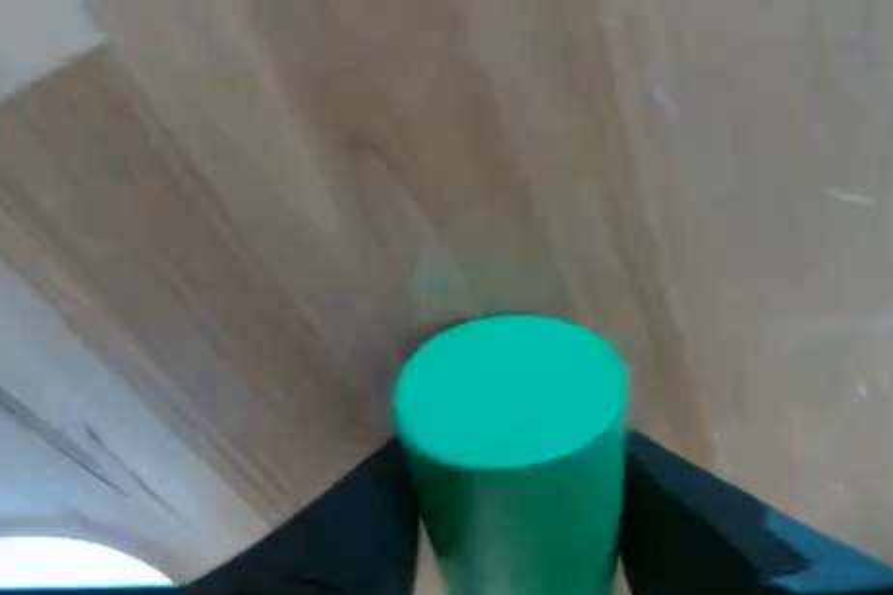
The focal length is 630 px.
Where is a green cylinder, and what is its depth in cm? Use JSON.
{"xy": [511, 464], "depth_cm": 7.5}
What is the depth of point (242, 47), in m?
0.07
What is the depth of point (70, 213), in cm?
7.7
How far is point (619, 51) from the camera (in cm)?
7.0
